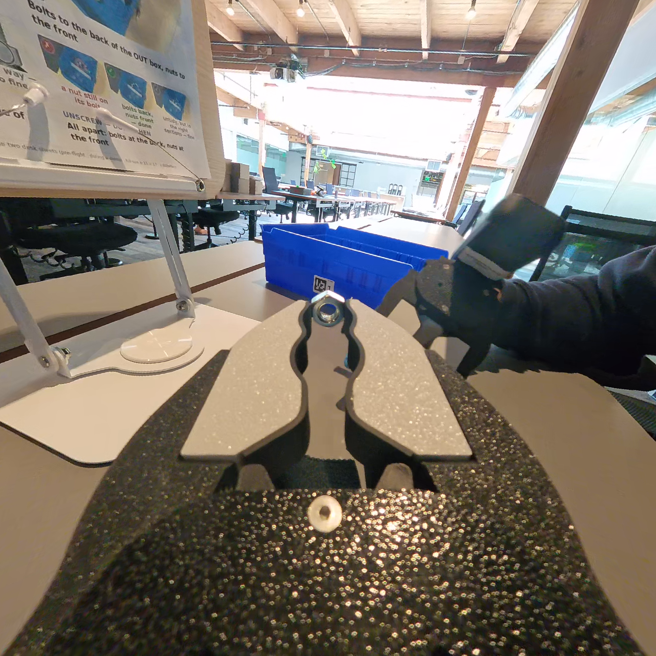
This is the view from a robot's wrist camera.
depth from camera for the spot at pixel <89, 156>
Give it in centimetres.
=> 21.6 centimetres
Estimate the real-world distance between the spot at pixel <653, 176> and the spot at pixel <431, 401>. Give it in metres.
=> 4.348 metres
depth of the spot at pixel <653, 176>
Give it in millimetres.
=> 2681 millimetres
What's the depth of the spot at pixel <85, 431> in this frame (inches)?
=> 7.5 inches
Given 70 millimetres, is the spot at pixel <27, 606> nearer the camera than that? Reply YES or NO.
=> NO
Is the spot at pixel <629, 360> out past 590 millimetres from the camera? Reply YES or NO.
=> NO
